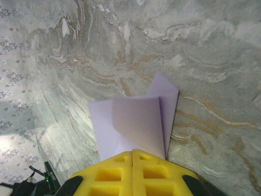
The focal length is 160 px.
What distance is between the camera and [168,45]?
66 millimetres

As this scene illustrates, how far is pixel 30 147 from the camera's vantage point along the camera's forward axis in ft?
2.13

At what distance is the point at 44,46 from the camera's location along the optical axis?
0.803ft

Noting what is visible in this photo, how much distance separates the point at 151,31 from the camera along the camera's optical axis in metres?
0.07

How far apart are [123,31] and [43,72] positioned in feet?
0.84

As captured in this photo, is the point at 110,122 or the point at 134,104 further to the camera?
the point at 110,122

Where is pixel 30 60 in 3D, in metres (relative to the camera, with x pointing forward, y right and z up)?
(0.411, -0.264, 0.099)

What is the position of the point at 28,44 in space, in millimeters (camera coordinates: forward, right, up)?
(377, -245, 128)

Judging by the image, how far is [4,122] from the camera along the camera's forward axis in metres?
0.59

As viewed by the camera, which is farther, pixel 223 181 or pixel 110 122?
pixel 110 122

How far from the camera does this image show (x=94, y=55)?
12.0 centimetres

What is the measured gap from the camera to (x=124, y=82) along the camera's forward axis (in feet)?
0.32

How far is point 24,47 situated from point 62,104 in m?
0.36

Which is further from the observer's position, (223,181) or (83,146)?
(83,146)

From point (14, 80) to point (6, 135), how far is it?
0.684 ft

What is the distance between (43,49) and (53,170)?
316 mm

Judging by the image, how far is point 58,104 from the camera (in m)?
0.24

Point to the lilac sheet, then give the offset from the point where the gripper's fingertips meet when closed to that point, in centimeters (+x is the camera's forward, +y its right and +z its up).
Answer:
(135, 122), offset (-0.4, 0.1, 2.2)
